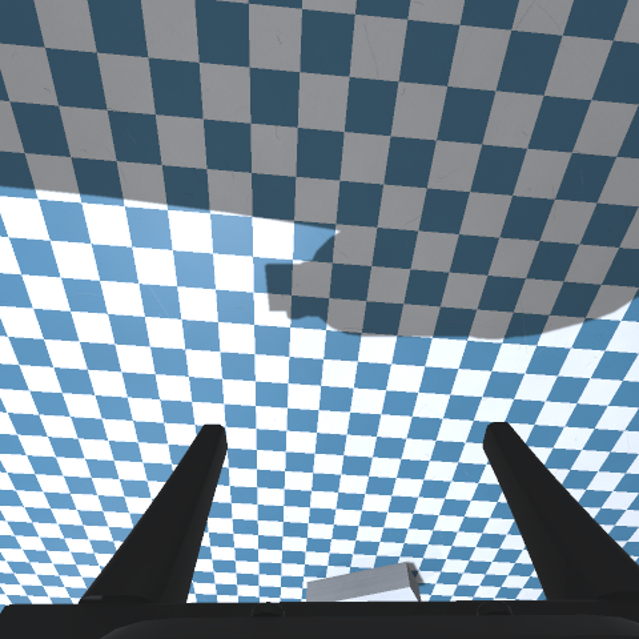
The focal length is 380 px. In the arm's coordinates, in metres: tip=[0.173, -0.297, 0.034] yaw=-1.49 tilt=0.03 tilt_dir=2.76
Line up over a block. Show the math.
Block: at (368, 586)
Spot straight below the gripper: (347, 323)
Gap right in the image ≈ 0.016 m
Gap up in the image ≈ -0.196 m
Image right, in the arm's axes = (cos(yaw), sin(yaw)) = (cos(-1.49), sin(-1.49)) = (0.081, -0.997)
Image up, in the arm's axes = (-sin(yaw), cos(yaw)) = (0.997, 0.081)
Move = gap right * image right + gap up * image up = 0.016 * (0.081, -0.997) + (-0.196) * (0.997, 0.081) = (-0.194, -0.032) m
Goal = tip + move = (0.173, -0.297) + (-0.194, -0.032) = (-0.021, -0.329) m
Distance to move = sqrt((-0.194)^2 + (-0.032)^2) = 0.197 m
Already lined up (within 0.02 m)? 0.197 >= 0.02, so no
